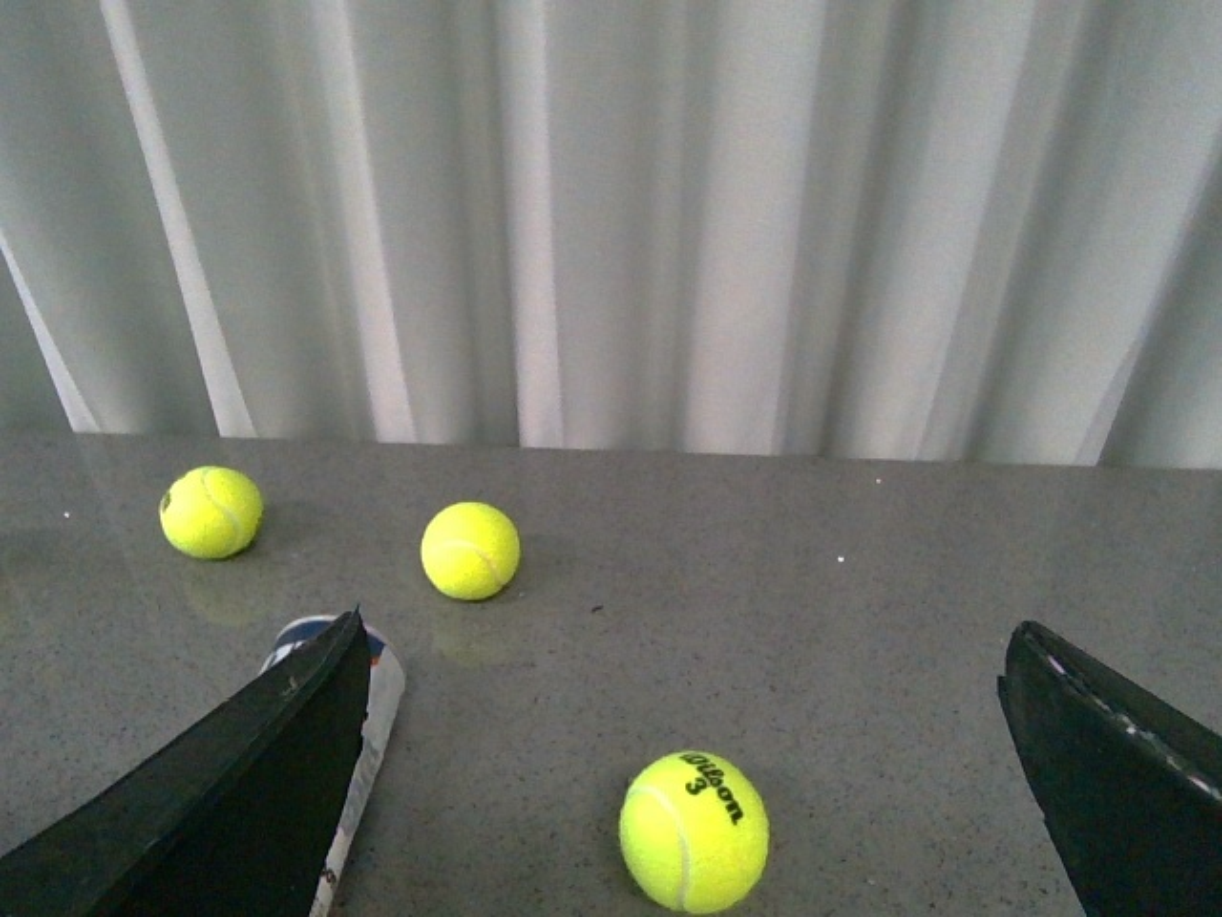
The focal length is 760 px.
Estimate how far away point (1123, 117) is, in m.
0.584
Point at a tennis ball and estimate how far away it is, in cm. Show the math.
Pixel: (694, 820)
Edges: (619, 831), (768, 831)
Size in pixels = 768 - 619 = 149 px
Real size ~ 6.5 cm
Depth = focal length * real size / size in pixels = 760 * 6.5 / 149 = 33.2 cm
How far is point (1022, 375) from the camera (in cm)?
70.8
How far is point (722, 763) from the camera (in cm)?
35.4
